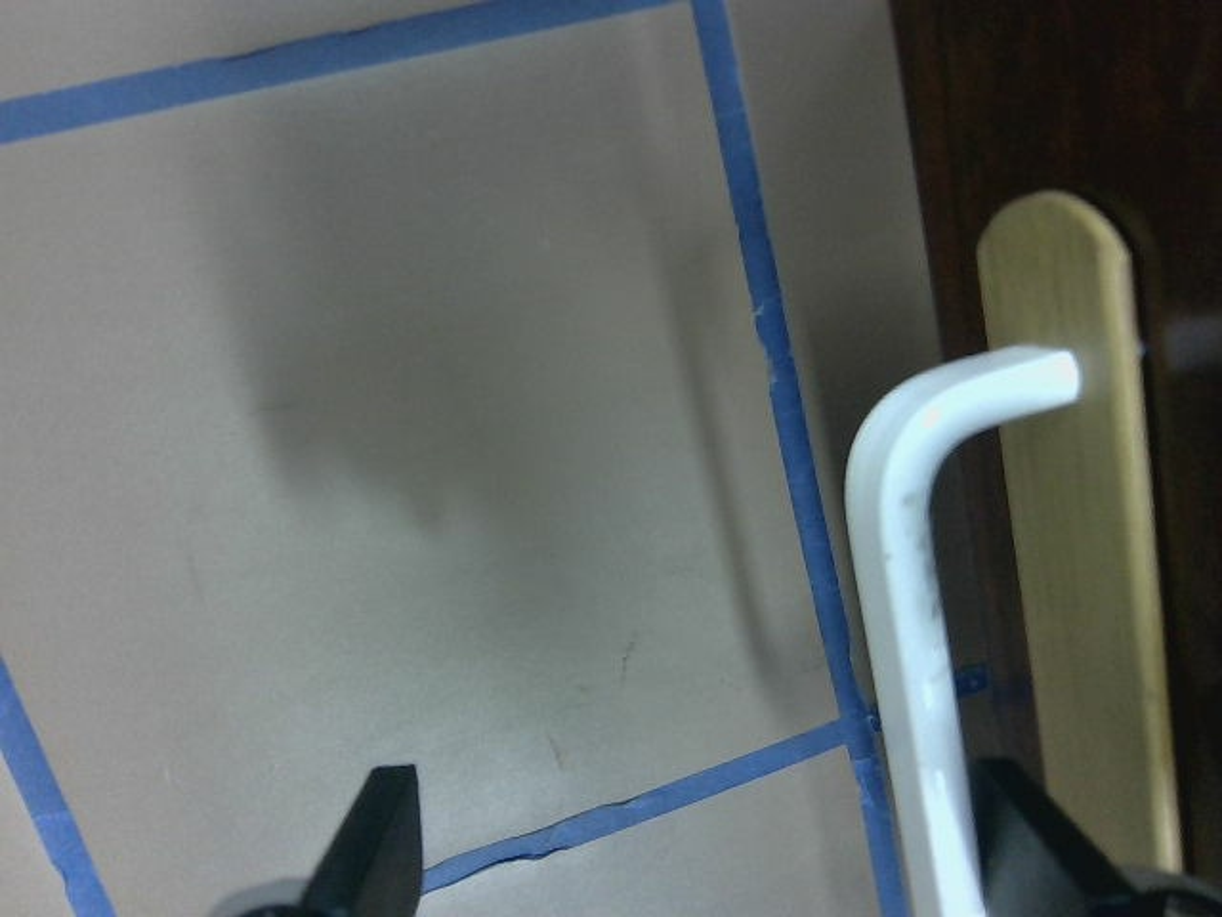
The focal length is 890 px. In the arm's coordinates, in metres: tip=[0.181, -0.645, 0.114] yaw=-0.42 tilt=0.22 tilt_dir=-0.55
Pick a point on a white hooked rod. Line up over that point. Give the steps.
White hooked rod: pixel (919, 572)
Where the gripper would land: (575, 597)
Offset right in the image ≈ 0.052 m
Offset up in the image ≈ 0.032 m
Image right, in the arm's axes = (cos(yaw), sin(yaw)) = (cos(-0.42), sin(-0.42)) = (0.913, -0.408)
Image up, in the arm's axes = (-sin(yaw), cos(yaw)) = (0.408, 0.913)
Move = offset right * image right + offset up * image up = 0.052 * (0.913, -0.408) + 0.032 * (0.408, 0.913) = (0.061, 0.008) m
Goal = tip + move = (0.181, -0.645) + (0.061, 0.008) = (0.242, -0.637) m
Length of the move = sqrt(0.061^2 + 0.008^2) = 0.062 m
Lined up before the move (within 0.02 m)? 0.062 >= 0.02, so no
